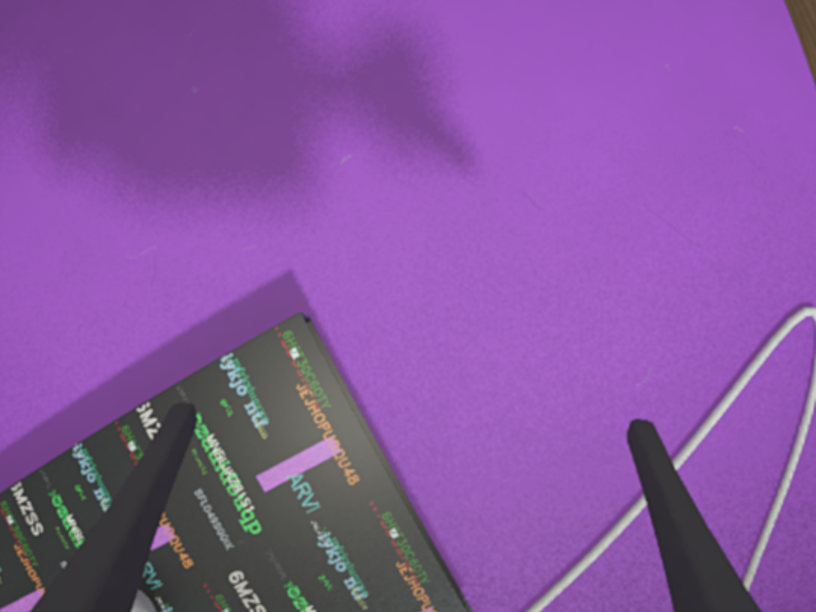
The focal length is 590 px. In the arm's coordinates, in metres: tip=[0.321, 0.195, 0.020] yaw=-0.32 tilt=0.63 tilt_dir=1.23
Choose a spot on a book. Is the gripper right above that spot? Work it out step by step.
Book: pixel (241, 547)
Where the gripper would land if it went straight down: (410, 398)
Gap right in the image ≈ -0.054 m
Gap up in the image ≈ -0.051 m
Image right, in the arm's axes = (cos(yaw), sin(yaw)) = (cos(-0.32), sin(-0.32)) = (0.949, -0.315)
Image up, in the arm's axes = (-sin(yaw), cos(yaw)) = (0.315, 0.949)
Move = gap right × image right + gap up × image up = -0.054 × (0.949, -0.315) + (-0.051) × (0.315, 0.949) = (-0.067, -0.031) m
New position = tip + move = (0.321, 0.195) + (-0.067, -0.031) = (0.254, 0.164) m
Length of the move = √((-0.067)² + (-0.031)²) = 0.074 m
Lined up (within 0.02 m)? 0.074 ≥ 0.02, so no
